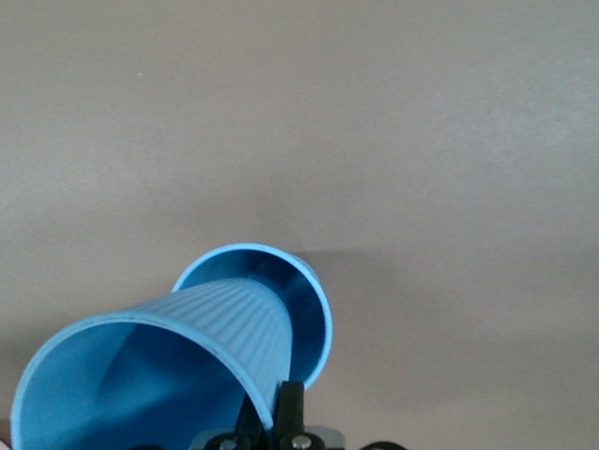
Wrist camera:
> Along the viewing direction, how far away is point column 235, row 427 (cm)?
13.0
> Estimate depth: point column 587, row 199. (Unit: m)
0.310
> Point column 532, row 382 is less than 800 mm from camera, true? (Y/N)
Y
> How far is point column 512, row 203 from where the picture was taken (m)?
0.315
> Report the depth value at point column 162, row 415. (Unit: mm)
203
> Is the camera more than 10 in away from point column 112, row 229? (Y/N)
Y
